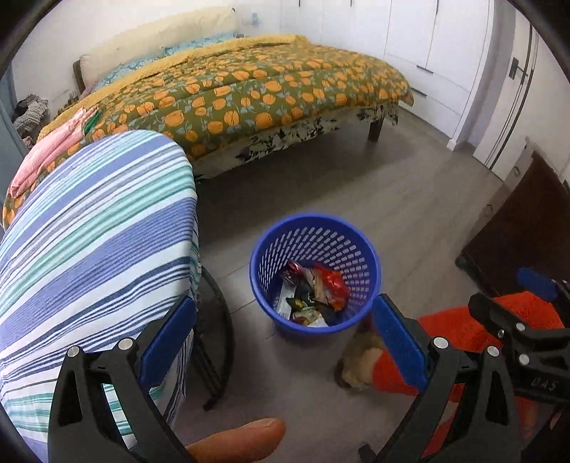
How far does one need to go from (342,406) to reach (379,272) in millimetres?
394

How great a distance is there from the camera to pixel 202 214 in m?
0.789

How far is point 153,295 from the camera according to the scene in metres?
0.151

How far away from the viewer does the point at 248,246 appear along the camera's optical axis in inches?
28.26

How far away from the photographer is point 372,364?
0.383 metres

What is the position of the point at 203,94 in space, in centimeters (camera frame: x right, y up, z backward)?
(-21.7, 39.1, -46.4)

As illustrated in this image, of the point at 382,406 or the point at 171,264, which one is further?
the point at 382,406

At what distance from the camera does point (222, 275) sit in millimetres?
659

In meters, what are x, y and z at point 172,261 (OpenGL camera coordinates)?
(-0.096, -0.019, -0.171)

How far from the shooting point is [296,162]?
0.967m

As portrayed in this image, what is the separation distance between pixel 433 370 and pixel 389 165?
1.148 m

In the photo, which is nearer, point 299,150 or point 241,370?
point 241,370

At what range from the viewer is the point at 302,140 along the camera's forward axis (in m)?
0.793

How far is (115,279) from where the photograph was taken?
0.156m

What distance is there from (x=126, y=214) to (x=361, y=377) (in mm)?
532

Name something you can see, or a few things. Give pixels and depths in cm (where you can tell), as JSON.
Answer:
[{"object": "striped cloth", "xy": [89, 249]}, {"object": "orange-patterned cover", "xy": [249, 96], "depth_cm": 50.5}, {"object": "blue perforated basket", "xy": [264, 260], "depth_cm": 47.0}]

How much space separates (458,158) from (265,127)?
4.896 feet
